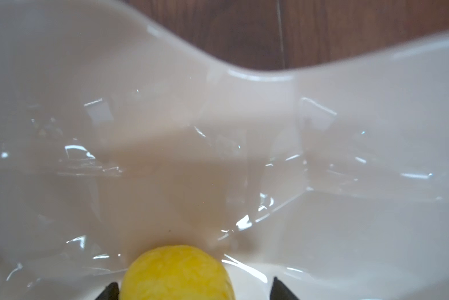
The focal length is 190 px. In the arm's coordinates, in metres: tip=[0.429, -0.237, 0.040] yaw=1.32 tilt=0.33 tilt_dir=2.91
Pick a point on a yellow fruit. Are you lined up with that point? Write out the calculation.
Yellow fruit: at (177, 298)
Going straight down, the gripper lands at: (195, 289)
Error right in the picture: about -0.007 m
Error up in the picture: about 0.012 m (measured in the arm's xy plane; from this camera angle, the point appears below the landing spot)
Picture right, in the arm's axes = (cos(yaw), sin(yaw)) = (cos(1.32), sin(1.32)) = (0.248, 0.969)
Picture up, in the arm's axes = (-sin(yaw), cos(yaw)) = (-0.969, 0.248)
Move = error right * picture right + error up * picture up = -0.007 * (0.248, 0.969) + 0.012 * (-0.969, 0.248) = (-0.013, -0.004) m
Target = tip + move = (0.429, -0.237) + (-0.013, -0.004) = (0.416, -0.241) m
Distance to move = sqrt((-0.013)^2 + (-0.004)^2) = 0.014 m
Lined up (within 0.02 m)? 0.014 < 0.02, so yes
